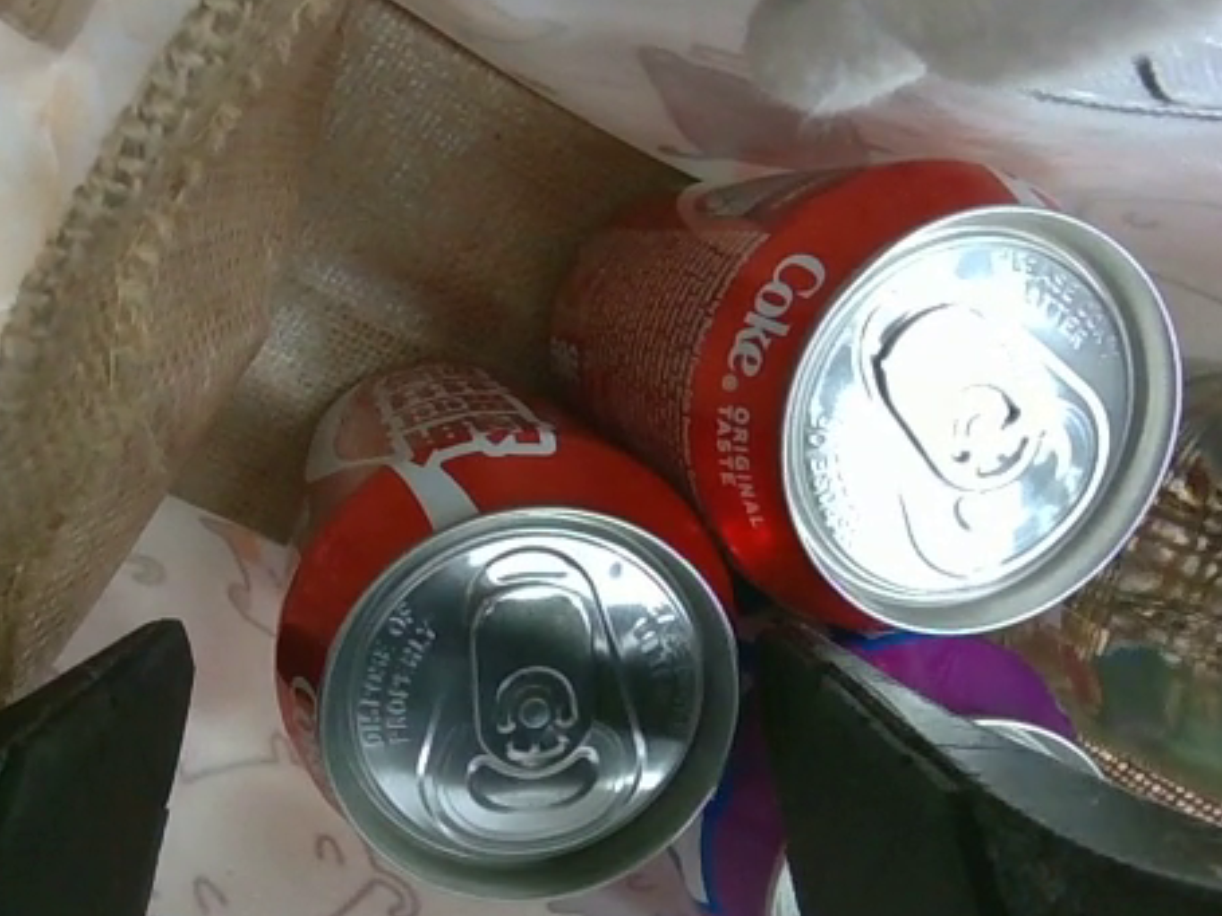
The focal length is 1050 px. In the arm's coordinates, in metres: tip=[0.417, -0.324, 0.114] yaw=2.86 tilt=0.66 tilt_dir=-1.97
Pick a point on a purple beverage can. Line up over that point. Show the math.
Purple beverage can: pixel (731, 858)
Spot straight below the gripper: (474, 652)
Gap right in the image ~ 0.036 m
Gap up in the image ~ -0.029 m
Image right, in the arm's axes = (cos(yaw), sin(yaw)) = (cos(2.86), sin(2.86)) = (-0.961, 0.278)
Image up, in the arm's axes = (-sin(yaw), cos(yaw)) = (-0.278, -0.961)
Move = gap right * image right + gap up * image up = 0.036 * (-0.961, 0.278) + (-0.029) * (-0.278, -0.961) = (-0.027, 0.038) m
Target = tip + move = (0.417, -0.324) + (-0.027, 0.038) = (0.390, -0.286) m
Distance to move = sqrt((-0.027)**2 + 0.038**2) = 0.047 m
Lined up already (within 0.02 m)? 0.047 >= 0.02, so no
